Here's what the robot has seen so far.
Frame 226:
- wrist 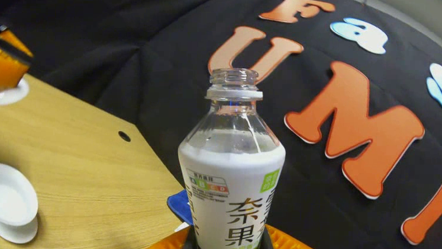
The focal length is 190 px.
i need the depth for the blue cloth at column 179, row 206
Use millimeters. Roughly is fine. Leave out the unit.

427

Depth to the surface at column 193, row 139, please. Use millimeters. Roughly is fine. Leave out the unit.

87

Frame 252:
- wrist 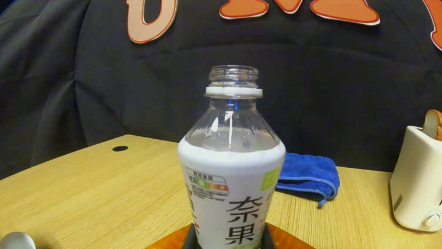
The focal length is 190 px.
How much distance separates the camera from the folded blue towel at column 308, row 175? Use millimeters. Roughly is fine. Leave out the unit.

292

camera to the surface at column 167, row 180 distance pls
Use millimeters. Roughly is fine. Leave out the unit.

346

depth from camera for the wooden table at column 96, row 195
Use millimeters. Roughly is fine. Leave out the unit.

284

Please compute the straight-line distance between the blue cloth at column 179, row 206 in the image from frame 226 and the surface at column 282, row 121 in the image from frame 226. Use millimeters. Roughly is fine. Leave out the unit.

366

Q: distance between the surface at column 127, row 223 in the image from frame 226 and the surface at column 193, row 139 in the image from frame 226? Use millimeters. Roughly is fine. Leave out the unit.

310

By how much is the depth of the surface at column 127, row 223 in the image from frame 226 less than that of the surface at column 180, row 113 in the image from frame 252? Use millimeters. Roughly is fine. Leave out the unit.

238

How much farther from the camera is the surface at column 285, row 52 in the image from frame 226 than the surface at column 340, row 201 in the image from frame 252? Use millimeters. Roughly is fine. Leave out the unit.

313

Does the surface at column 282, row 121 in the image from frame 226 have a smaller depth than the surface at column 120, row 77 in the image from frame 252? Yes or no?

Yes

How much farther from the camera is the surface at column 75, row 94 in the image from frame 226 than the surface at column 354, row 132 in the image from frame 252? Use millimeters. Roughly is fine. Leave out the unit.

344

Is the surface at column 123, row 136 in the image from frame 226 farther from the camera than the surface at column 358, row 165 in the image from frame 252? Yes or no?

Yes

